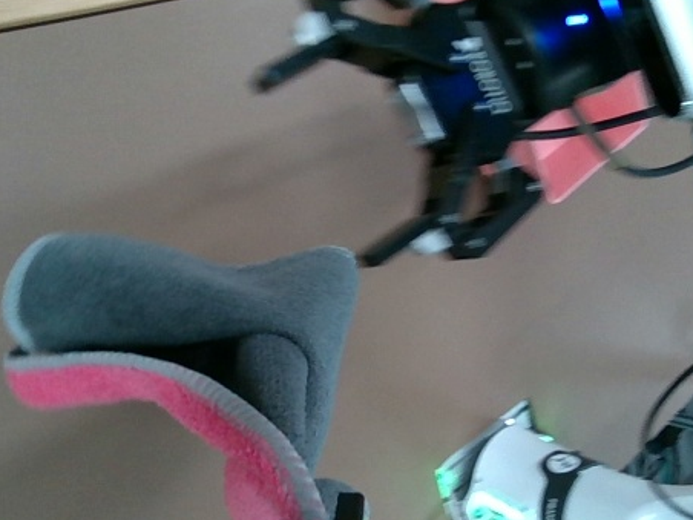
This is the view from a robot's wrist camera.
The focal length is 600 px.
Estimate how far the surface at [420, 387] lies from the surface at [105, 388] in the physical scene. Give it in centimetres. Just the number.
62.7

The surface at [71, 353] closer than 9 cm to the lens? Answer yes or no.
no

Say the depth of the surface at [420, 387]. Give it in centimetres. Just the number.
75.4

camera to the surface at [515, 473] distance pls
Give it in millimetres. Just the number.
780

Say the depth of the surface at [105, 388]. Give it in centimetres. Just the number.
16.1

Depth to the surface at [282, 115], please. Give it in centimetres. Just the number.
61.7

